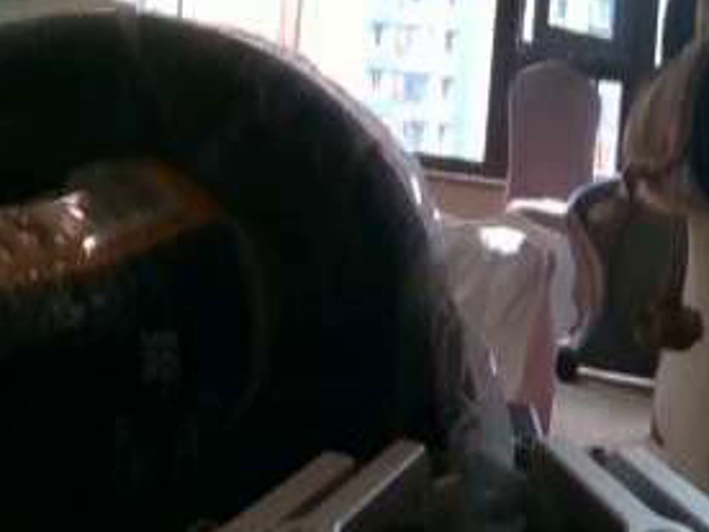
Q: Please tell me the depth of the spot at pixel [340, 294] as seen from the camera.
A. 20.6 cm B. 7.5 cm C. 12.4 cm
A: A
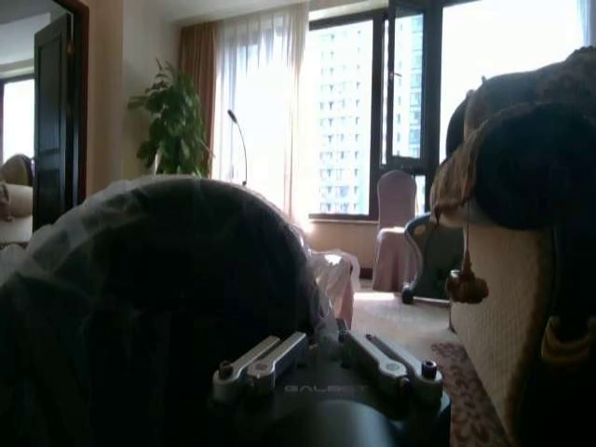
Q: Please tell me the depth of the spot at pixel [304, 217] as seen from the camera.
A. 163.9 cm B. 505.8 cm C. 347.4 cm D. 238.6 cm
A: C
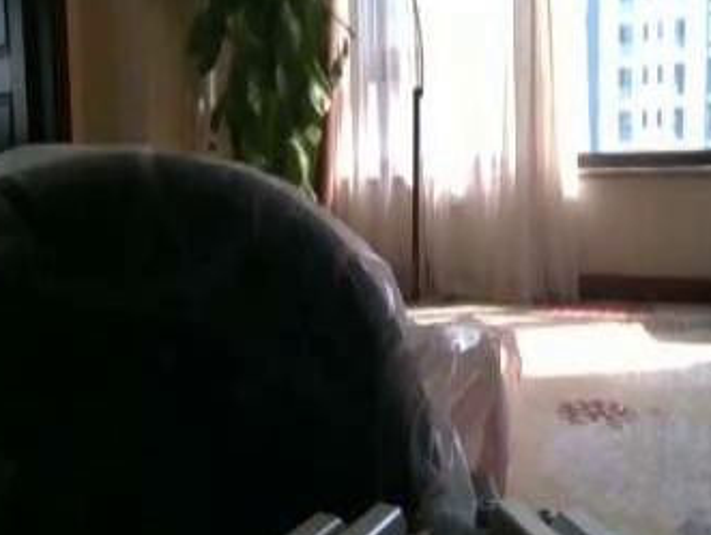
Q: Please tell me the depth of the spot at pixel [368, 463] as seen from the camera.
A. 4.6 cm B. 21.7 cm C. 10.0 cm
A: B
